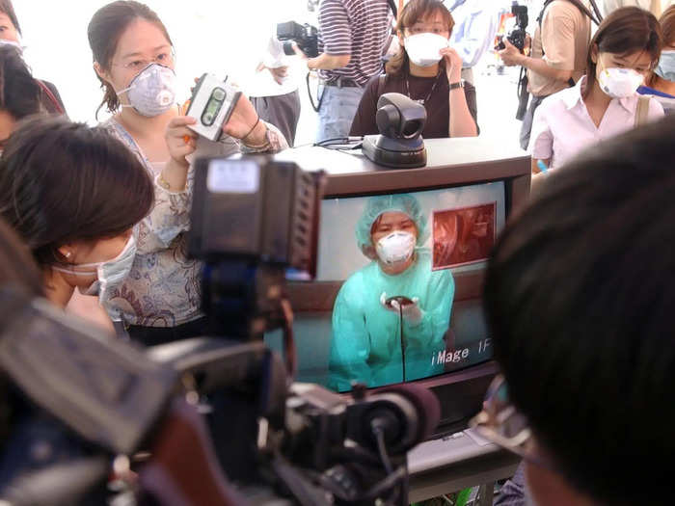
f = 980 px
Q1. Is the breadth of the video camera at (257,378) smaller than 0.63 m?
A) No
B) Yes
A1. B) Yes

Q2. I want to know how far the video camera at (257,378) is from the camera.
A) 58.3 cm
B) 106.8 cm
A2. B) 106.8 cm

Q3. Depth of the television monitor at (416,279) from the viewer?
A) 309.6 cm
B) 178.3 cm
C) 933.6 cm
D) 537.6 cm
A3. B) 178.3 cm

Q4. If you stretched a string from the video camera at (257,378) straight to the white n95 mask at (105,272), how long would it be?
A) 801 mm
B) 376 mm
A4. A) 801 mm

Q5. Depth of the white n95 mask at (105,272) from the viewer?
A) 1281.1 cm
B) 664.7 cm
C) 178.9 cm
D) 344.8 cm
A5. C) 178.9 cm

